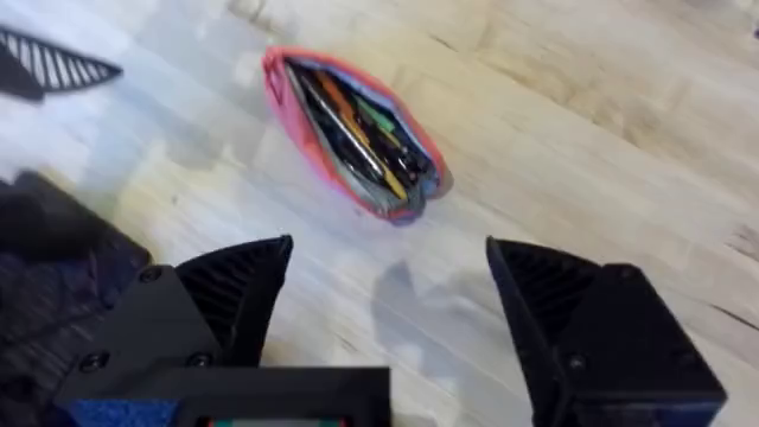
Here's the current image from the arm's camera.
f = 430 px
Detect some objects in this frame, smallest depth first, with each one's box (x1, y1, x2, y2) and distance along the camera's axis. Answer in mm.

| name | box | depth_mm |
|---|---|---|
| pink pencil case | [262, 46, 447, 221] | 423 |
| green pen | [353, 96, 395, 133] | 439 |
| orange pencil | [315, 70, 408, 200] | 441 |

